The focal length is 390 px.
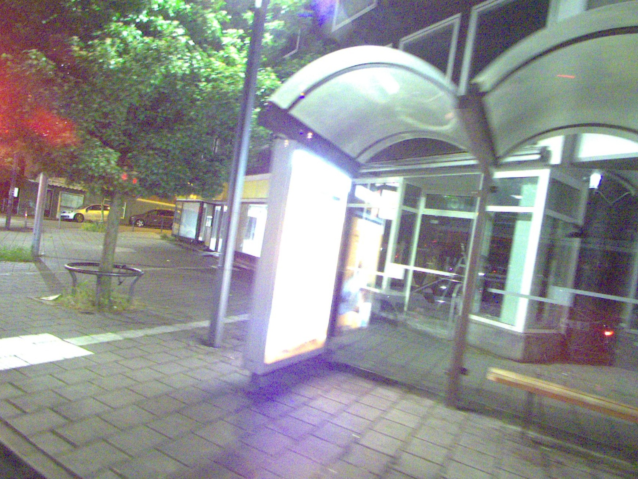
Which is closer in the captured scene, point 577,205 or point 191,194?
point 191,194

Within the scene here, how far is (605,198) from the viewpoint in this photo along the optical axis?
6932 millimetres

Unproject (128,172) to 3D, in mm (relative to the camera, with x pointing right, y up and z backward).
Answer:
(-2825, 949, -5681)

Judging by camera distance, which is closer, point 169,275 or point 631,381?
point 631,381

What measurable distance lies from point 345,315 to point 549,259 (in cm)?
472

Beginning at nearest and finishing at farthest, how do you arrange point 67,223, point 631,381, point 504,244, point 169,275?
1. point 504,244
2. point 631,381
3. point 169,275
4. point 67,223

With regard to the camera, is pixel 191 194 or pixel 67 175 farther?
pixel 191 194

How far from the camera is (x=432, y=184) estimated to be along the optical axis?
9.16 metres

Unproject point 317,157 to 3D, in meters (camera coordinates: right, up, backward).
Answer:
(-0.02, 0.76, -3.79)

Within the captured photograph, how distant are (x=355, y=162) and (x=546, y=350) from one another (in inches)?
187

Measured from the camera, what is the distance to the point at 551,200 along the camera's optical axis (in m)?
6.72

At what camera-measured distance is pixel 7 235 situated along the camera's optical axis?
1489 cm

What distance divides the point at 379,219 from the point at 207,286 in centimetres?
452

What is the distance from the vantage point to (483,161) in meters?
3.74

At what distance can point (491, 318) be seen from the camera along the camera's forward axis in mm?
7245

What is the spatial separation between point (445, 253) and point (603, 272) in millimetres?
7908

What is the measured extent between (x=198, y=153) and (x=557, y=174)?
19.6 feet

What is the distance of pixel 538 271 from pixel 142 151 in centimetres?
659

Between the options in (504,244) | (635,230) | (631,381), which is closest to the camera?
(504,244)

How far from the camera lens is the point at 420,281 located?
1549cm

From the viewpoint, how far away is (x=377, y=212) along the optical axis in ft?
32.3

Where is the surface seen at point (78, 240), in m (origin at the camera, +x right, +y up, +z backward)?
(-10.47, -0.02, -16.52)

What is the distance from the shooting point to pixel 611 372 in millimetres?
6518
